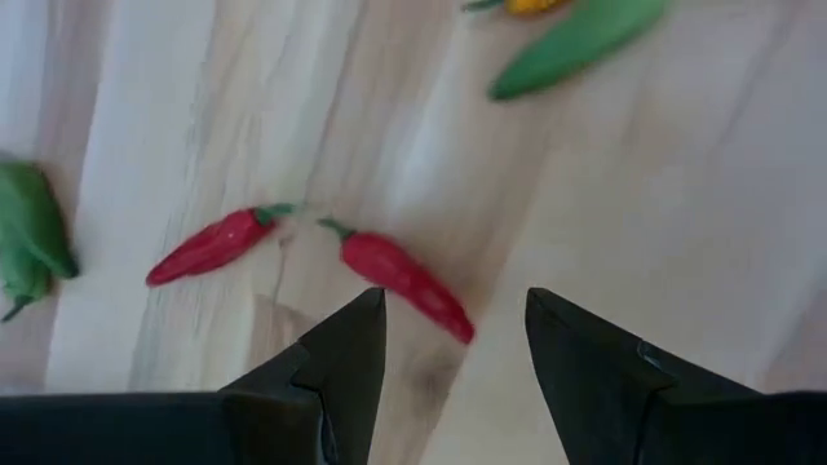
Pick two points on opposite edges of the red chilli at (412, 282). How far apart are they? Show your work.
Real span ≈ 6.4 cm
Opposite edges: (320, 221), (469, 319)
Span in the image = √((469 - 320)² + (319 - 221)²) = 178 px
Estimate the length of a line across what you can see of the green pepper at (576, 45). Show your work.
Real span ≈ 1.4 cm
Opposite edges: (562, 22), (588, 63)
Span in the image = √((588 - 562)² + (63 - 22)²) = 49 px
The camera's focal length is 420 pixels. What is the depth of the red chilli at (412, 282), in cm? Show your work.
Distance = focal length · real span / span in the image = 420 · 6.4 / 178 = 15.1 cm
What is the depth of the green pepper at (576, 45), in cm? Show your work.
Distance = focal length · real span / span in the image = 420 · 1.4 / 49 = 12.0 cm
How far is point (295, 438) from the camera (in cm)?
5.1
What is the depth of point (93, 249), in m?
0.18
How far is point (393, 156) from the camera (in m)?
0.14
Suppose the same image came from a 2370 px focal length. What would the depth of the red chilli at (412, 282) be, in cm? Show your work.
Distance = focal length · real span / span in the image = 2370 · 6.4 / 178 = 85.2 cm
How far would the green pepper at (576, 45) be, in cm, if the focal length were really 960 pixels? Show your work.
Distance = focal length · real span / span in the image = 960 · 1.4 / 49 = 27.4 cm
